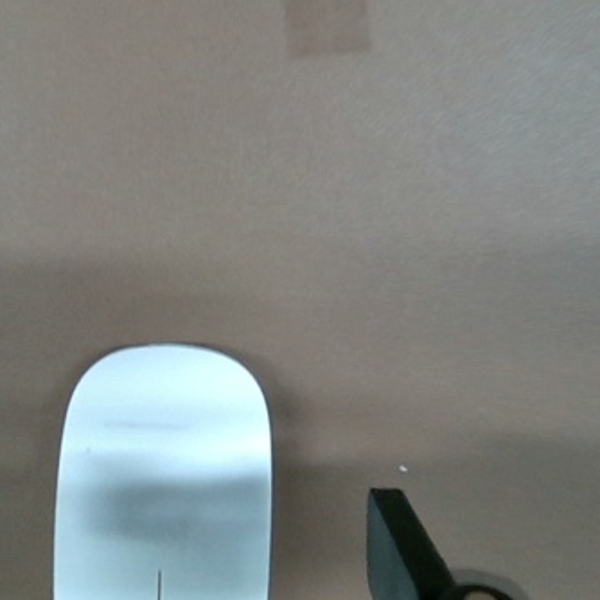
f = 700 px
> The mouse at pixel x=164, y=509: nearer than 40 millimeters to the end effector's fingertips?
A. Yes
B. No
A
